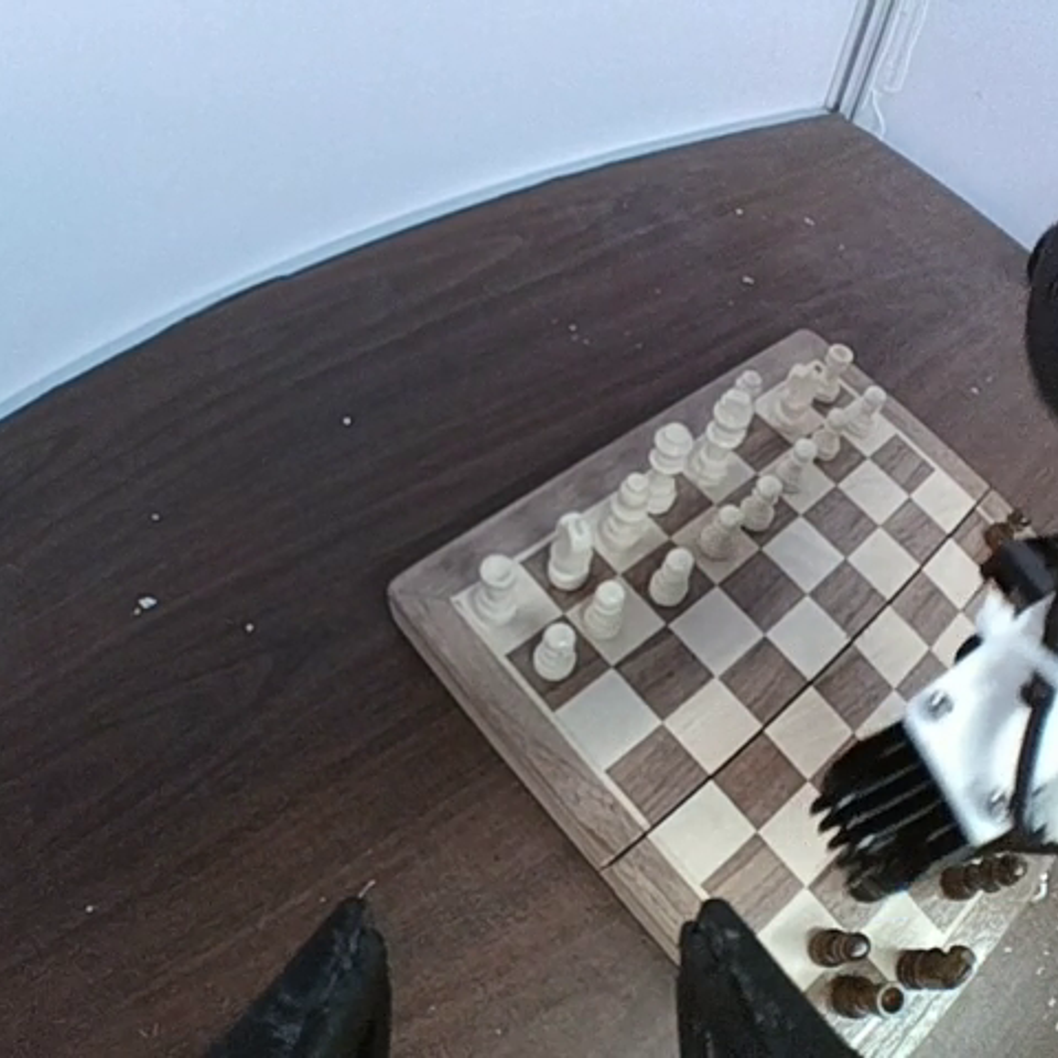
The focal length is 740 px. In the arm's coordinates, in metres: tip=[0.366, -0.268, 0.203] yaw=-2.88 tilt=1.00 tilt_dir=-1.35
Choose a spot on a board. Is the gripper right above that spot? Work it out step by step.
Board: pixel (686, 743)
Going straight down, the gripper lands at: (501, 960)
Error right in the image ≈ 0.070 m
Error up in the image ≈ 0.082 m
Image right, in the arm's axes = (cos(yaw), sin(yaw)) = (cos(-2.88), sin(-2.88)) = (-0.966, -0.259)
Image up, in the arm's axes = (-sin(yaw), cos(yaw)) = (0.259, -0.966)
Move = error right · image right + error up · image up = 0.070 · (-0.966, -0.259) + 0.082 · (0.259, -0.966) = (-0.046, -0.097) m
Target = tip + move = (0.366, -0.268) + (-0.046, -0.097) = (0.320, -0.365) m
Distance to move = √((-0.046)² + (-0.097)²) = 0.107 m
Lined up (within 0.02 m)? 0.107 ≥ 0.02, so no
